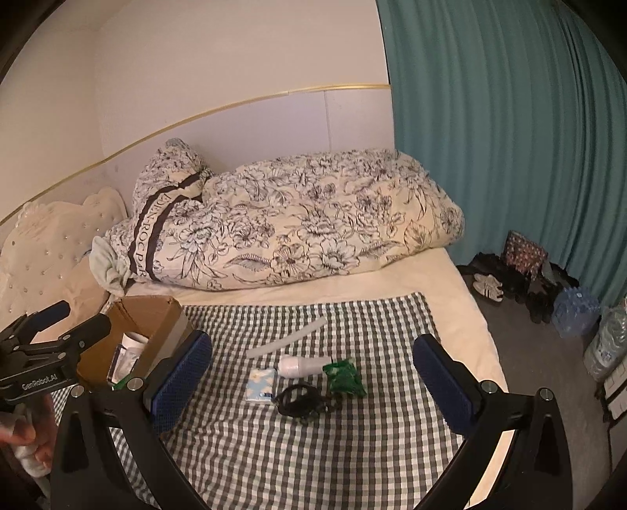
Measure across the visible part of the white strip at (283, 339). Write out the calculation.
Real size ≈ 19.6 cm
Opposite edges: (246, 357), (327, 320)
Apparent size = √((327 − 246)² + (357 − 320)²) = 89 px
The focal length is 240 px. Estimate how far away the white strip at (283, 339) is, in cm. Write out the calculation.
Depth = focal length × real size / apparent size = 240 × 19.6 / 89 = 52.9 cm
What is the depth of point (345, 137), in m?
1.108
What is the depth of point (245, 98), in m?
1.030
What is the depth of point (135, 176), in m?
1.327
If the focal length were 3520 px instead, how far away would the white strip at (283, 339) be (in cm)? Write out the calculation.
Depth = focal length × real size / apparent size = 3520 × 19.6 / 89 = 775.2 cm
